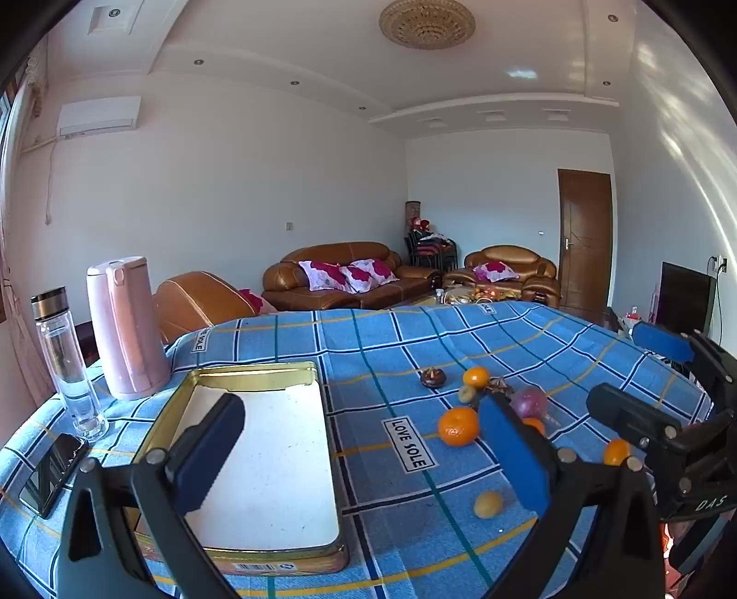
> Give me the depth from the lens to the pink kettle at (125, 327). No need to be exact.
roughly 1 ft
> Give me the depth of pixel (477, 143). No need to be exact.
roughly 12 ft
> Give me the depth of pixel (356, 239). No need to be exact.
roughly 12 ft
